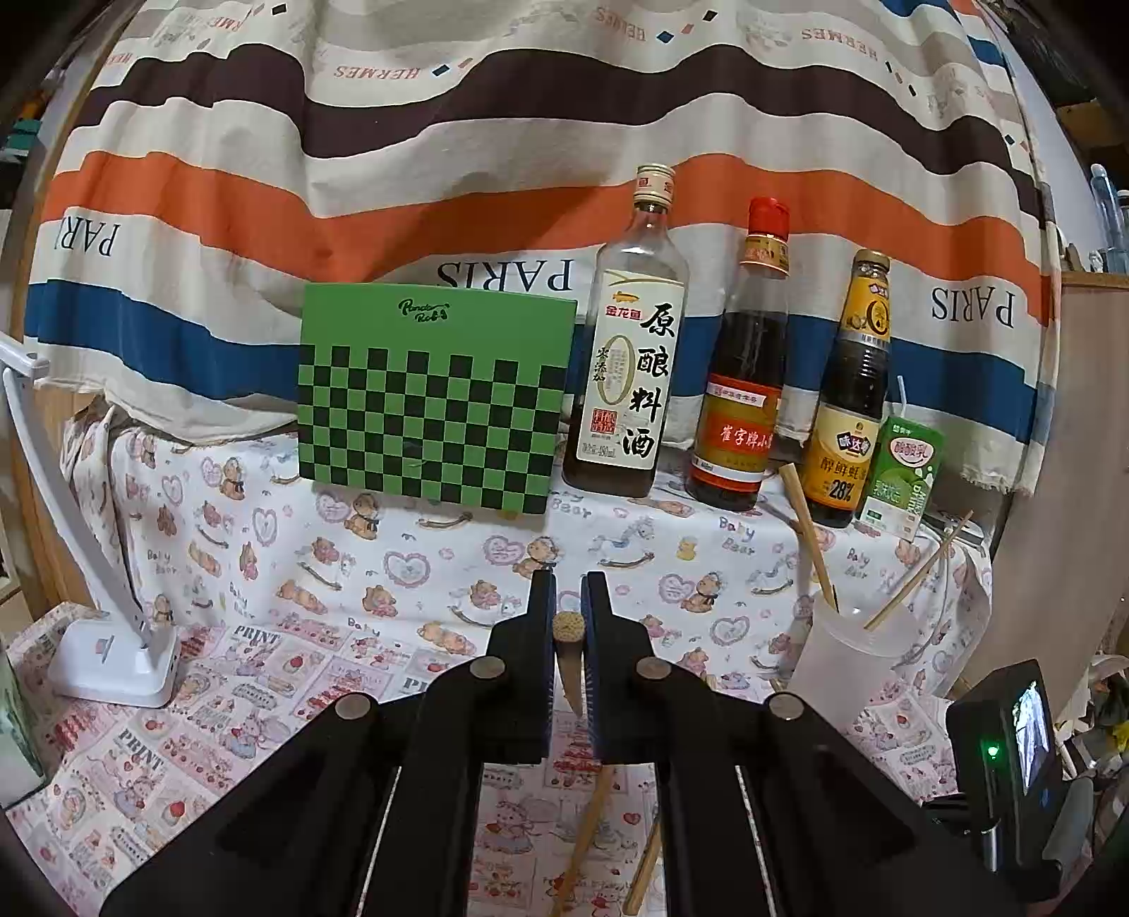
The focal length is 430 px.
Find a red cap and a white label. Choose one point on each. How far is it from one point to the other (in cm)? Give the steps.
Red cap: pixel (770, 214), depth ~ 26.8 cm
White label: pixel (641, 307), depth ~ 27.9 cm
Gap in the image plane ~ 14.1 cm
Depth gap = 27.9 - 26.8 = 1.1 cm
Straight-line distance = sqrt(gap in the image plane**2 + depth gap**2) = sqrt(14.1**2 + 1.1**2) = 14.1 cm
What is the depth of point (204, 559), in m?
0.302
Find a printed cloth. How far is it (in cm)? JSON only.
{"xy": [535, 113], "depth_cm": 24.8}
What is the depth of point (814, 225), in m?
0.282
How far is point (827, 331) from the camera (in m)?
0.305
